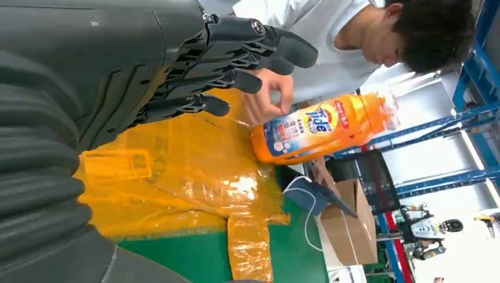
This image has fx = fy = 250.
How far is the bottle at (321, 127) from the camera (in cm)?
44.0
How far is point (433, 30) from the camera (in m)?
0.519
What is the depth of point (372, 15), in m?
0.599
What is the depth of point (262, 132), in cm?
48.2
